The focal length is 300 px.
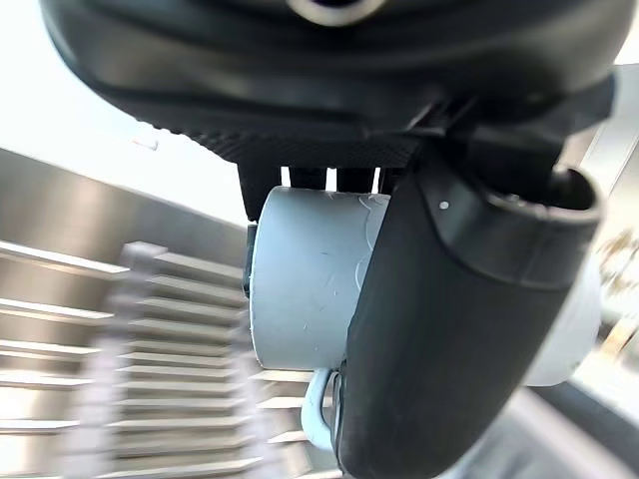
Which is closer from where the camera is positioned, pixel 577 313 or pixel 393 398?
pixel 393 398

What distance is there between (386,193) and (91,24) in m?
0.095

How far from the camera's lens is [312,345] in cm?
8.6

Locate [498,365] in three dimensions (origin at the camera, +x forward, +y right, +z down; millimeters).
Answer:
(53, 29, 19)

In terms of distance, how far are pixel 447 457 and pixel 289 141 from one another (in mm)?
79

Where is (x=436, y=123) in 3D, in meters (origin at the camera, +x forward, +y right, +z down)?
(0.048, 0.016, -0.021)

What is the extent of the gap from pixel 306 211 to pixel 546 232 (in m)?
0.061

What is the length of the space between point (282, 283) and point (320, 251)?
0.014 meters

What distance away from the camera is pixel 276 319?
85mm

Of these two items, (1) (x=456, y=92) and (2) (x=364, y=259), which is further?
(2) (x=364, y=259)

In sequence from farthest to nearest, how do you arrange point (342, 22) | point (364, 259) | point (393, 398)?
point (364, 259) → point (393, 398) → point (342, 22)

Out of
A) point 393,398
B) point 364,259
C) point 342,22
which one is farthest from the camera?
point 364,259

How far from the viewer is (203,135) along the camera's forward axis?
2.47 inches

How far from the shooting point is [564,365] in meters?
0.104

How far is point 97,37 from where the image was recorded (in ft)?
0.121

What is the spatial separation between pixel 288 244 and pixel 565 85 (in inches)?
2.61

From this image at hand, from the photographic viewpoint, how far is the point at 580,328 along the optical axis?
9.8 cm

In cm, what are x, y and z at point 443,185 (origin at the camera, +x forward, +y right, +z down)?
(4.7, 1.7, -1.1)

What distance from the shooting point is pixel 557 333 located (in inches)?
3.90

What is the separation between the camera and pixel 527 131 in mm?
44

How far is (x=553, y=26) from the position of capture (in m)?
0.035

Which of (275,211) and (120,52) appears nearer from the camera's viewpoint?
(120,52)
